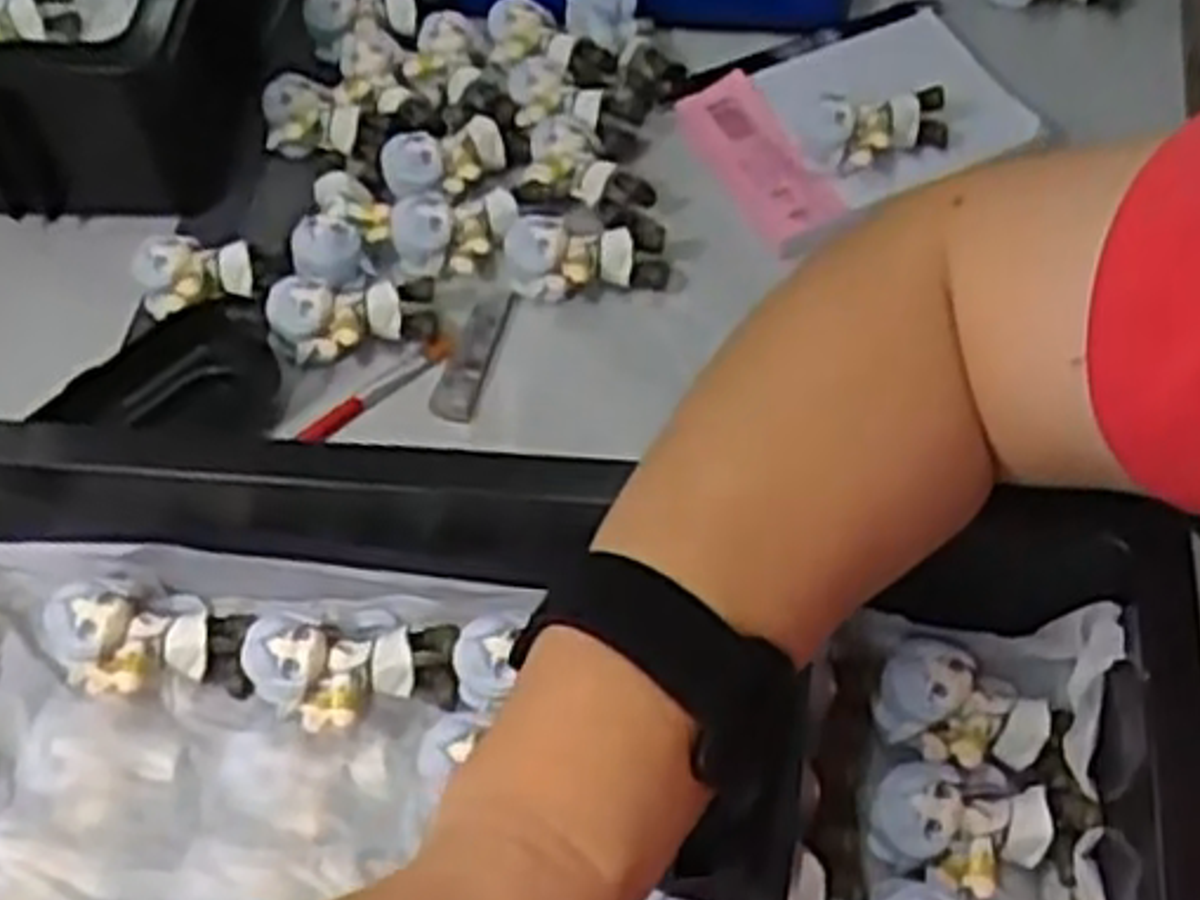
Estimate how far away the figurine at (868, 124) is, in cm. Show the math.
Opposite edges: (805, 138), (948, 124)
Physical span ≈ 6.1 cm
Span in the image = √((948 − 805)² + (138 − 124)²) = 144 px
Focal length ≈ 1390 px
Distance = focal length × physical span / span in the image = 1390 × 6.1 / 144 = 58.9 cm
